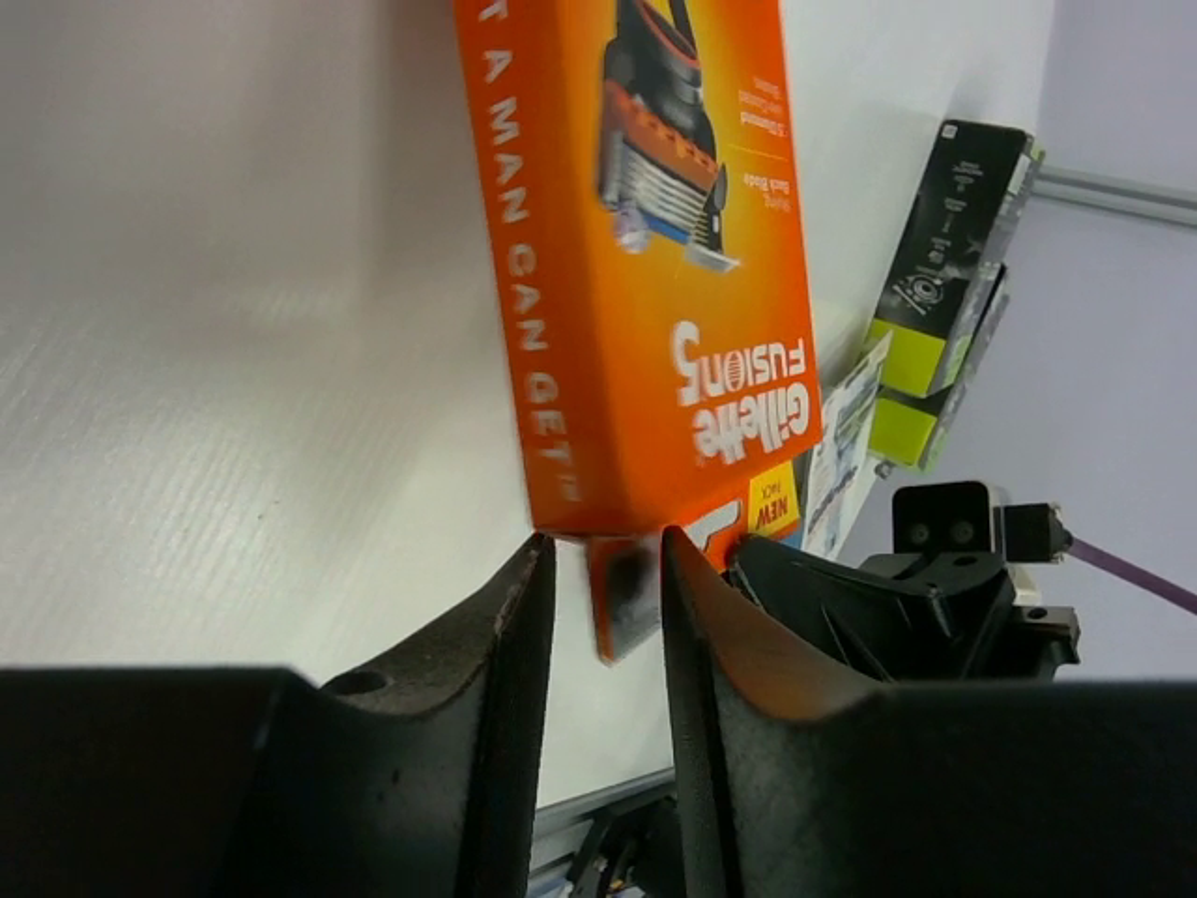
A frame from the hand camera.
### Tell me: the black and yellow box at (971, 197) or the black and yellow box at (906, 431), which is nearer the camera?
The black and yellow box at (971, 197) and the black and yellow box at (906, 431) differ in depth, and the closer of them is the black and yellow box at (971, 197).

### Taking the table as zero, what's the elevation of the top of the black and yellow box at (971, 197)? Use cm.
The top of the black and yellow box at (971, 197) is 5.5 cm above the table.

